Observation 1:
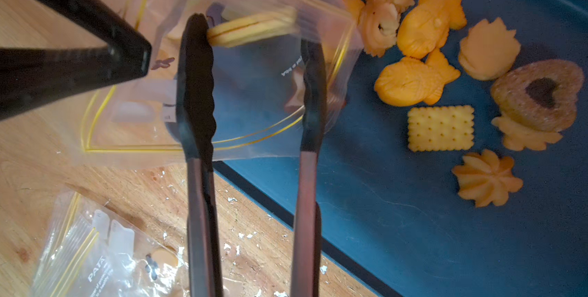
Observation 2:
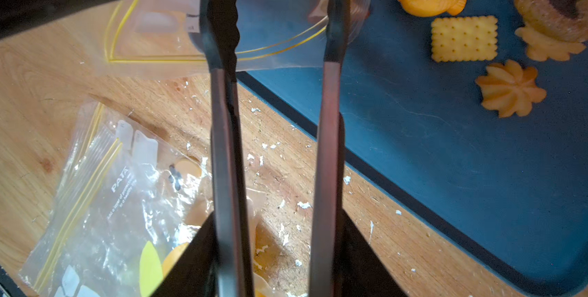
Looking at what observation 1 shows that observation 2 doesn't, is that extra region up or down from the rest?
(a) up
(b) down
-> a
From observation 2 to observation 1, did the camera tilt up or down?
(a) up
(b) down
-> a
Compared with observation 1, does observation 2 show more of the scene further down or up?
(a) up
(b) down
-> b
